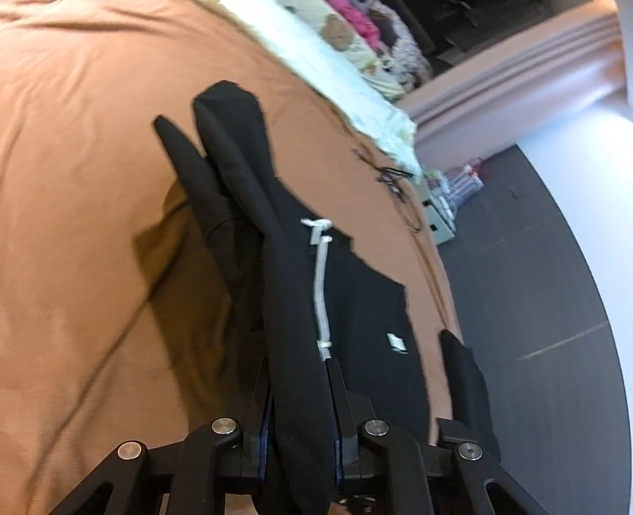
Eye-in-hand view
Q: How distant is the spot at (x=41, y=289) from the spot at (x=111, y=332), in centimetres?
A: ~6.2cm
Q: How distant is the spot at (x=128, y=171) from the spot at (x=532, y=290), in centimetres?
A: ~174.6cm
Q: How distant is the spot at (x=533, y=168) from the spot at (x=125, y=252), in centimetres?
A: ~212.0cm
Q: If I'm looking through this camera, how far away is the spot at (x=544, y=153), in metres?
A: ~1.522m
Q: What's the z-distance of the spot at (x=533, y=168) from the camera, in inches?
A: ~61.1in
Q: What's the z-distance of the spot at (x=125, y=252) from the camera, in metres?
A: ~0.216m
